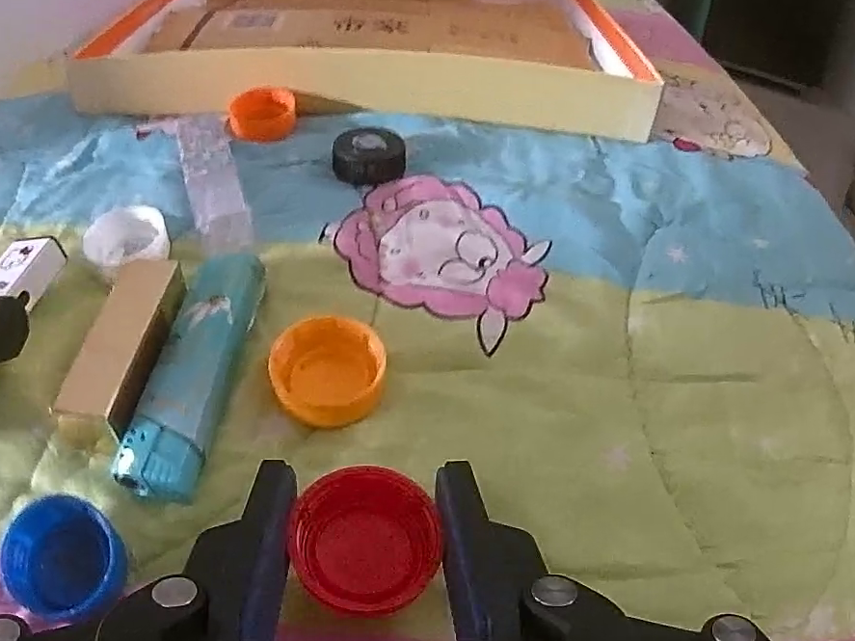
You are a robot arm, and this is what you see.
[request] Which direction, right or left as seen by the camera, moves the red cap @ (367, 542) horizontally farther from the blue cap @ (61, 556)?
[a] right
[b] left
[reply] a
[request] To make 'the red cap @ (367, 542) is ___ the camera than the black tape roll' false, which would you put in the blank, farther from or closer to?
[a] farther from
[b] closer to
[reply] a
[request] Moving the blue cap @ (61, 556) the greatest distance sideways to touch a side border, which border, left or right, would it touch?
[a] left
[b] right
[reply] b
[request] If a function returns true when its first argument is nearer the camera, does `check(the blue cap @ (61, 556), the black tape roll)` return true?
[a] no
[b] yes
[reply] b
